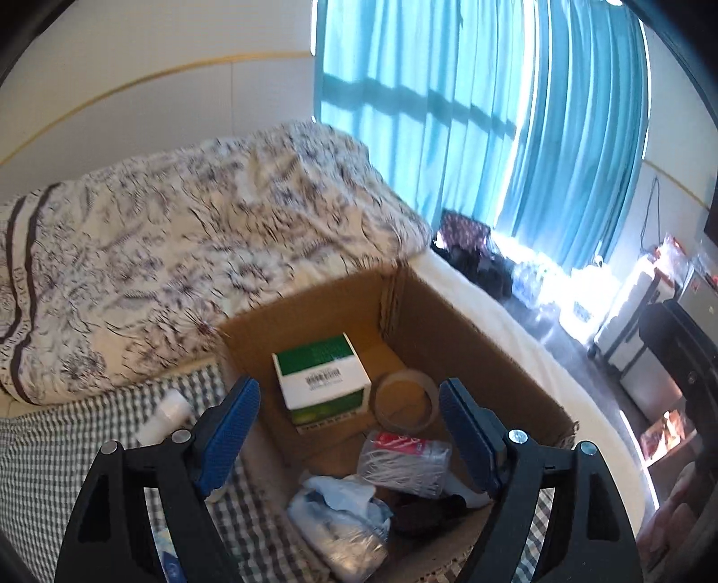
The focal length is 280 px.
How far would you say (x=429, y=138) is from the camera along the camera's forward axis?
128.4cm

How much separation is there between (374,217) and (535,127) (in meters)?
1.915

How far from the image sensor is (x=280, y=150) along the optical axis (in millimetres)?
525

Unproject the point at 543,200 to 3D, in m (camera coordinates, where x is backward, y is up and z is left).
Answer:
(-1.544, 0.785, -1.437)

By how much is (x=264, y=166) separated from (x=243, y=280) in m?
0.275

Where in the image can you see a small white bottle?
[164,417]

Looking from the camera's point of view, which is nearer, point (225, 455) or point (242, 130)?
point (225, 455)

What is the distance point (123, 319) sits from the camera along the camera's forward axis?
33.8 centimetres

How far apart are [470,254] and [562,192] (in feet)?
2.988

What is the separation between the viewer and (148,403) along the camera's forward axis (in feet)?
1.065

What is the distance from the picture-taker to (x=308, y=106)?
35.55 inches

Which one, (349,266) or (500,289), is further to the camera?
(500,289)

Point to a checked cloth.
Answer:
(54, 458)

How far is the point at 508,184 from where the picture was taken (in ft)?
5.647

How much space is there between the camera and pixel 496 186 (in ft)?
5.578

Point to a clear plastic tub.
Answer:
[404, 462]

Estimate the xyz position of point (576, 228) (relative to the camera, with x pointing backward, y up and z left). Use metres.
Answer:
(-1.358, 0.548, -1.577)

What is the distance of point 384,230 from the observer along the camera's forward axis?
456 millimetres

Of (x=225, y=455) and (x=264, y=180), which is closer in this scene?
(x=225, y=455)

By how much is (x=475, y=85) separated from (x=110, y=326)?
6.436 ft
